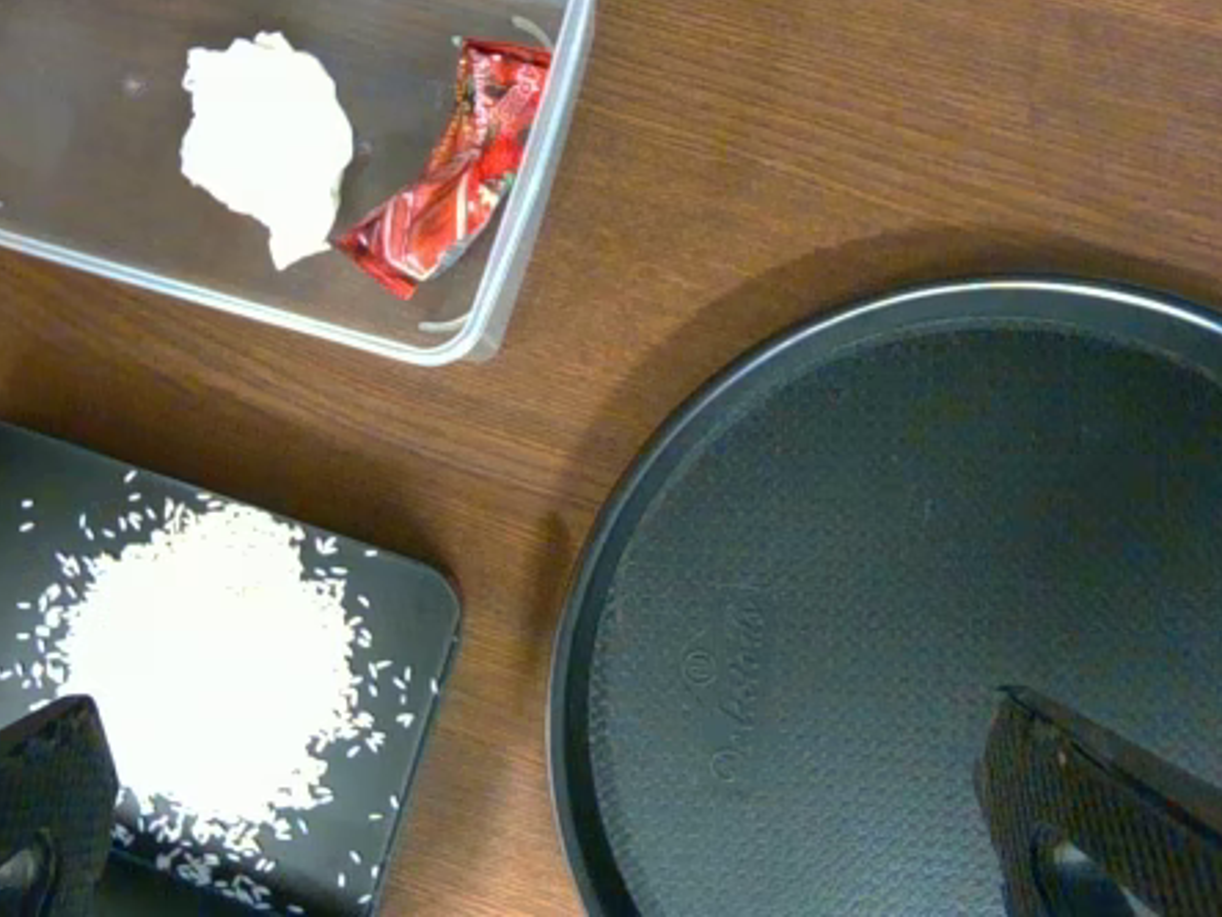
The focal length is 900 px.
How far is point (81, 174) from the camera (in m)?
0.427
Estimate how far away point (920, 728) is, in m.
0.365
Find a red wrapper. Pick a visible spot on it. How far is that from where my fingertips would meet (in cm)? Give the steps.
Where the fingertips would meet: pixel (545, 740), depth ≈ 9.5 cm
Red wrapper: pixel (419, 229), depth ≈ 37.5 cm
Ahead = object depth - fingertip depth = 37.5 - 9.5 = 28.0 cm
Right of the fingertips ≈ -5.6 cm
Down from the fingertips ≈ -11.5 cm
Distance = √(ahead² + right² + down²) = √(28.0² + (-5.6)² + (-11.5)²) = 30.8 cm
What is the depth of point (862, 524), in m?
0.373
